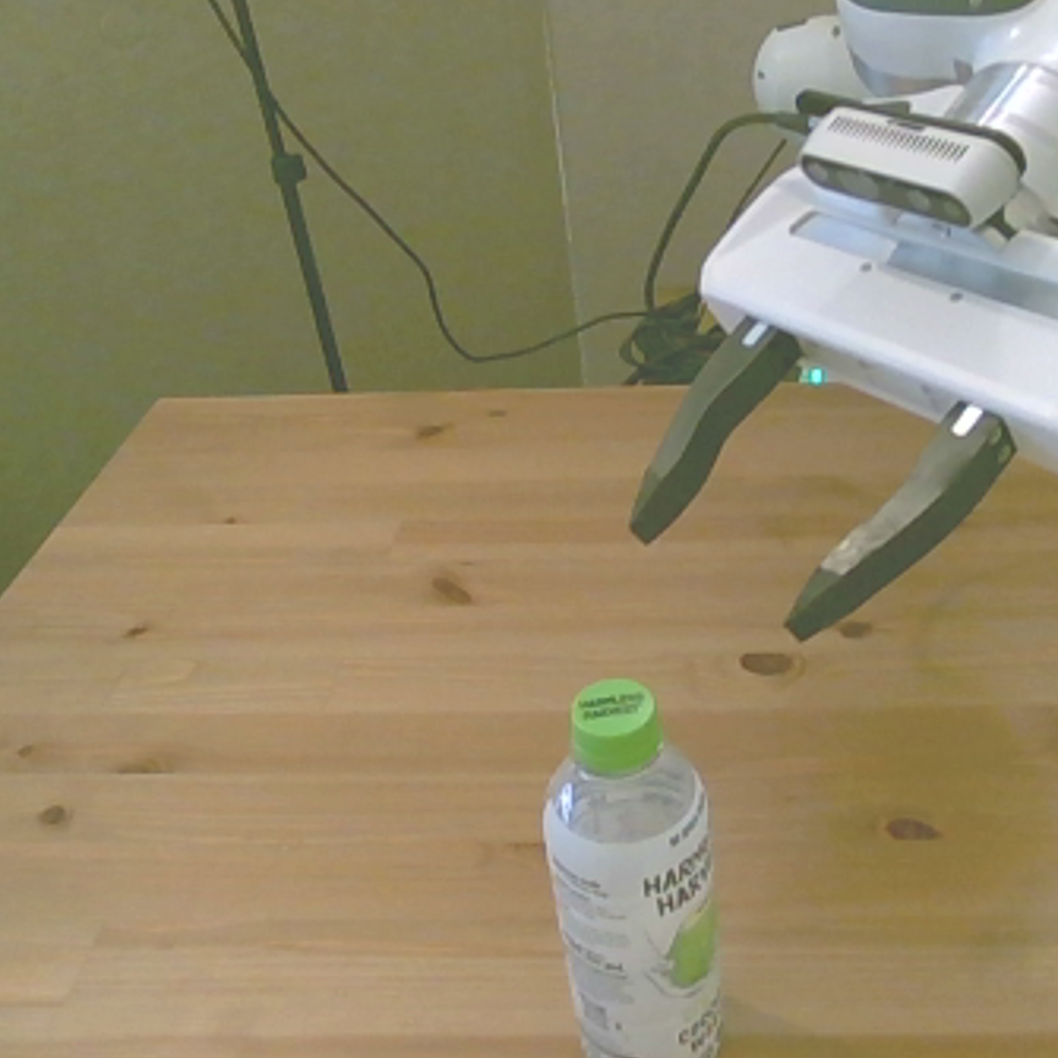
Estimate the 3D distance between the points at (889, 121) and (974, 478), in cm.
16.1
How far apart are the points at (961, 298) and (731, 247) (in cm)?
11.6
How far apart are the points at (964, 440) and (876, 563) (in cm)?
5.2
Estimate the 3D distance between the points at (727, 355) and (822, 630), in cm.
12.9
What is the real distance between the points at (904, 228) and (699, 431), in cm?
11.4
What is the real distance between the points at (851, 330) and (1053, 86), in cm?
11.7
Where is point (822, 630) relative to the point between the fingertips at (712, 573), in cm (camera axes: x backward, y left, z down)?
2.5, -3.9, 1.8
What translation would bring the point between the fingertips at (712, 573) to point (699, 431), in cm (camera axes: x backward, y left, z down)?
-2.9, 0.5, -5.4
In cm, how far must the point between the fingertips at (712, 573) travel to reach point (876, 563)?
6.4
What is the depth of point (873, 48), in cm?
52.8
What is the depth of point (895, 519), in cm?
42.4
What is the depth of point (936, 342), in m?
0.447
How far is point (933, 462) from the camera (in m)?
0.427
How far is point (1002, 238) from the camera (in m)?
0.459
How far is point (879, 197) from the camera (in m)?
0.494
